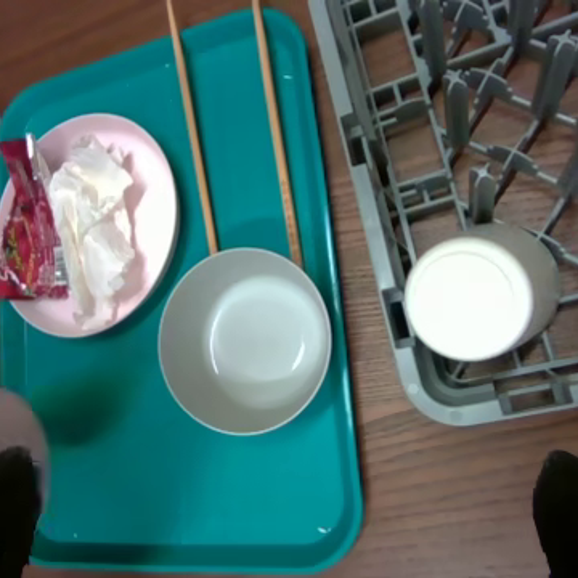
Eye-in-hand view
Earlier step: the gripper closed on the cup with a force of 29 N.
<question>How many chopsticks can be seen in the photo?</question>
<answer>There are two chopsticks.</answer>
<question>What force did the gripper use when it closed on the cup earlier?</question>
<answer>The gripper used a force of 29 N.</answer>
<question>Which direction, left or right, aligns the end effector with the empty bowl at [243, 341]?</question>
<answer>left</answer>
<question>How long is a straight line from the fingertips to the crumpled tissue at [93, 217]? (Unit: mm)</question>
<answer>381 millimeters</answer>
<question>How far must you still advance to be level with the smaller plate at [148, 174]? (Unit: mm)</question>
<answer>348 millimeters</answer>
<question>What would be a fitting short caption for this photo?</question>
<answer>Clearing up used tableware</answer>
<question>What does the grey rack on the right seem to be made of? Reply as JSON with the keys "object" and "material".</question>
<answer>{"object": "grey rack", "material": "plastic"}</answer>
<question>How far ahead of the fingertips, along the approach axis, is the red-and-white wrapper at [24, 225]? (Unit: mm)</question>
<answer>348 millimeters</answer>
